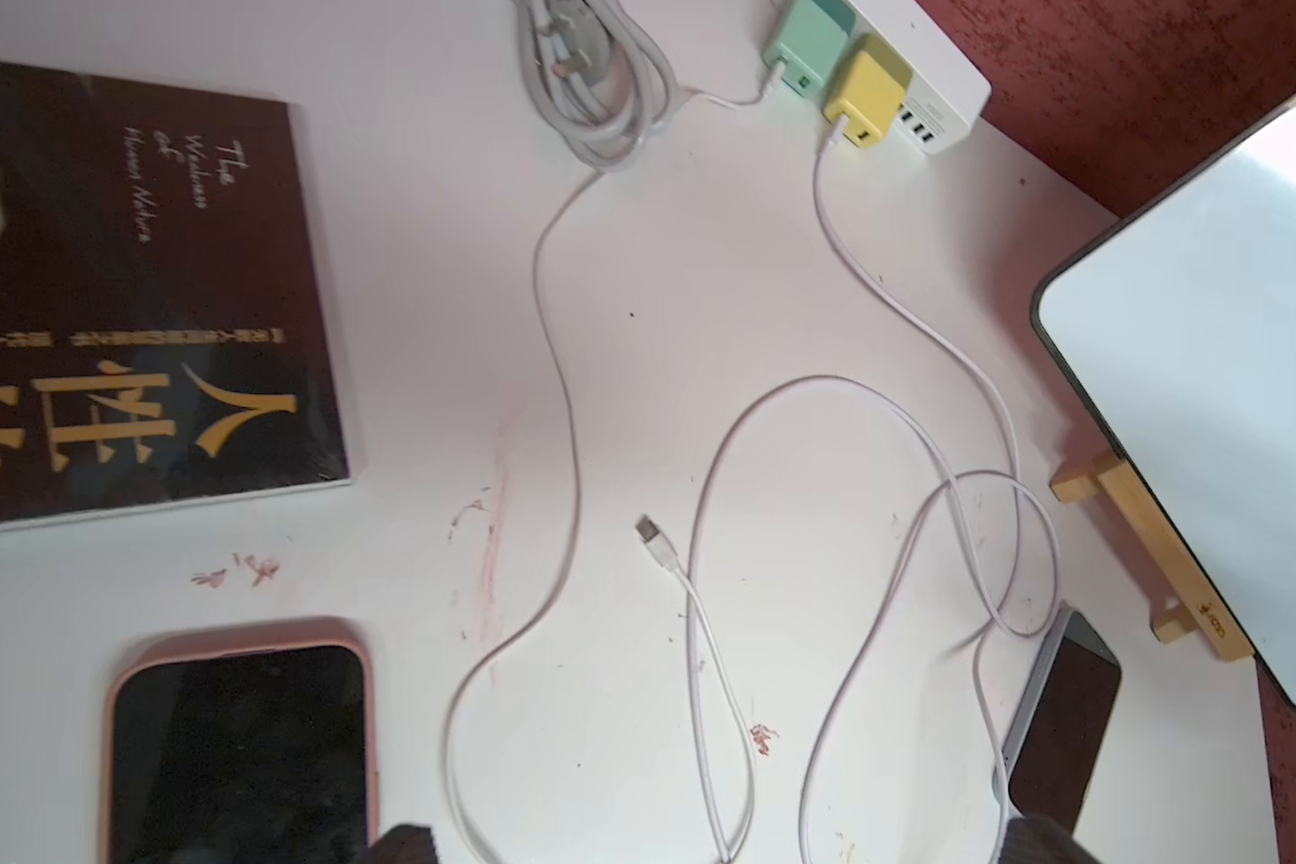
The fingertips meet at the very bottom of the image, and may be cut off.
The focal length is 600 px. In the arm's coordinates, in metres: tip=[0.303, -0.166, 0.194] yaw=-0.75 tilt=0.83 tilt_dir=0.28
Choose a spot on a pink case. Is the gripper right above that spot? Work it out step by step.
Pink case: pixel (236, 811)
Where the gripper would land: (506, 723)
Error right in the picture ≈ -0.088 m
Error up in the picture ≈ -0.022 m
Picture right, in the arm's axes = (cos(yaw), sin(yaw)) = (cos(-0.75), sin(-0.75)) = (0.732, -0.682)
Picture up, in the arm's axes = (-sin(yaw), cos(yaw)) = (0.682, 0.732)
Move = error right × picture right + error up × picture up = -0.088 × (0.732, -0.682) + (-0.022) × (0.682, 0.732) = (-0.079, 0.044) m
New position = tip + move = (0.303, -0.166) + (-0.079, 0.044) = (0.224, -0.122) m
Distance to move = √((-0.079)² + 0.044²) = 0.090 m
Lined up (within 0.02 m)? 0.090 ≥ 0.02, so no
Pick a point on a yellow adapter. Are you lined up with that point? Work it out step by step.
Yellow adapter: pixel (865, 96)
Where the gripper would land: (506, 723)
Error right in the picture ≈ 0.190 m
Error up in the picture ≈ 0.357 m
Picture right, in the arm's axes = (cos(yaw), sin(yaw)) = (cos(-0.75), sin(-0.75)) = (0.732, -0.682)
Picture up, in the arm's axes = (-sin(yaw), cos(yaw)) = (0.682, 0.732)
Move = error right × picture right + error up × picture up = 0.190 × (0.732, -0.682) + 0.357 × (0.682, 0.732) = (0.383, 0.132) m
New position = tip + move = (0.303, -0.166) + (0.383, 0.132) = (0.686, -0.034) m
Distance to move = √(0.383² + 0.132²) = 0.405 m
Lined up (within 0.02 m)? 0.405 ≥ 0.02, so no
